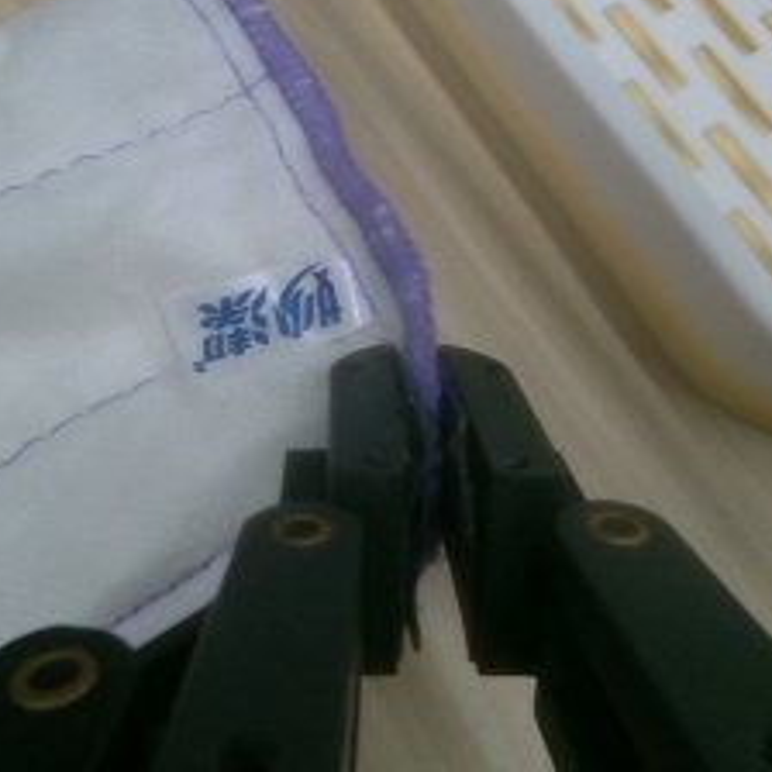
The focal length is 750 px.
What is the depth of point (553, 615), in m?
0.072
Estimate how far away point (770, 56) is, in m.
0.143
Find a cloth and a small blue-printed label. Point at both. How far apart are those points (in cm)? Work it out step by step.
Cloth: at (1, 287), depth ≈ 11.2 cm
Small blue-printed label: at (280, 308), depth ≈ 10.4 cm
Difference in the image plane ≈ 4.2 cm
Depth difference = 11.2 - 10.4 = 0.8 cm
Distance = sqrt(difference in the image plane^2 + depth difference^2) = sqrt(4.2^2 + 0.8^2) = 4.3 cm
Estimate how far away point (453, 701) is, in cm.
11.6
